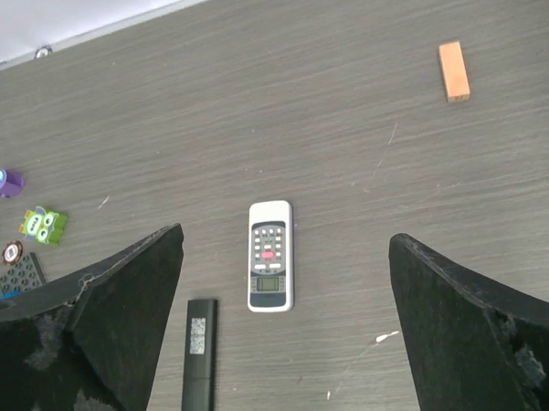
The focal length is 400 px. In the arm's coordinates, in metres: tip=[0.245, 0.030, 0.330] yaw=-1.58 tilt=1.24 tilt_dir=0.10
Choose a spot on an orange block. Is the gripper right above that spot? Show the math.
Orange block: pixel (452, 59)
Where the gripper would land: (380, 299)
Gap right in the image ≈ 0.109 m
Gap up in the image ≈ 0.280 m
Image right, in the arm's axes = (cos(yaw), sin(yaw)) = (cos(-1.58), sin(-1.58)) = (-0.009, -1.000)
Image up, in the arm's axes = (-sin(yaw), cos(yaw)) = (1.000, -0.009)
Move = gap right * image right + gap up * image up = 0.109 * (-0.009, -1.000) + 0.280 * (1.000, -0.009) = (0.279, -0.112) m
New position = tip + move = (0.245, 0.030) + (0.279, -0.112) = (0.524, -0.082) m
Length of the move = sqrt(0.279^2 + (-0.112)^2) = 0.301 m
Lined up (within 0.02 m)? 0.301 >= 0.02, so no
